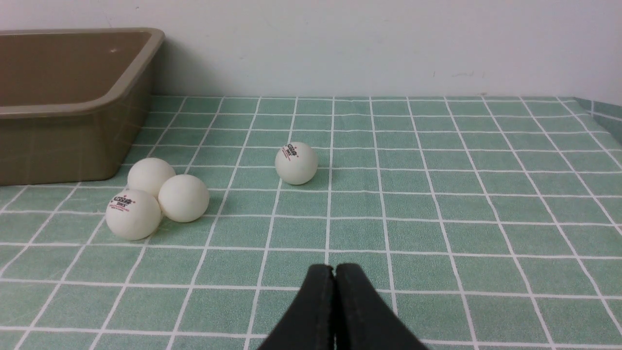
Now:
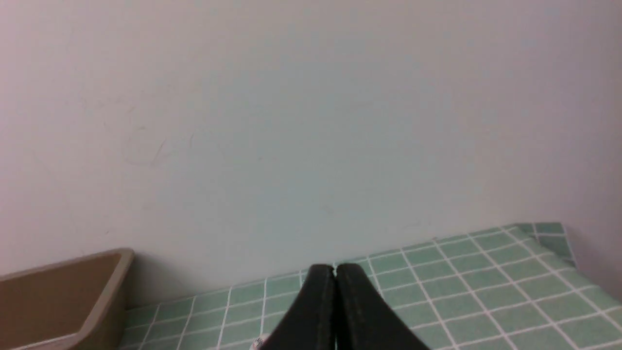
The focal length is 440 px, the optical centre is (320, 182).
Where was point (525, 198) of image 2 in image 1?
[596, 71]
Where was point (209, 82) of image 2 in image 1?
out of view
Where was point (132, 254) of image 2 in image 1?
[162, 37]
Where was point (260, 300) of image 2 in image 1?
[290, 115]
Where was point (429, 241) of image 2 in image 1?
[476, 96]
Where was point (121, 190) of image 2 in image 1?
out of view
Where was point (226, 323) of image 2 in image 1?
[253, 129]
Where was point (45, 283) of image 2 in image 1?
[70, 46]
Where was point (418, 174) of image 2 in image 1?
[491, 15]
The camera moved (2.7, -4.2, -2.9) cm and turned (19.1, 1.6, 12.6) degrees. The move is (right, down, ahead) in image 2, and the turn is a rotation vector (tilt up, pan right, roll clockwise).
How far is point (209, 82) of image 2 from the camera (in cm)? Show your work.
In image 1: out of view, so can't triangulate
Estimated depth ≈ 53.9 cm
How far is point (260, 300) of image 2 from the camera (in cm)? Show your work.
In image 1: (290, 115)
Lens distortion: small
With the camera's turn undone = (290, 115) rotated by (-19.1, -1.6, -12.6) degrees = (280, 272)
Parallax in y = 272 − 300 = -28 px
Pixels from centre = 272 − 182 = 90 px
Depth = (focal length × move down − pixels from centre × move ahead) ÷ parallax = (440 × (-4.2) − 90 × (-2.9)) ÷ (-28) = (-1848 − (-261)) ÷ (-28) = -1587 ÷ (-28) = 56.7 cm
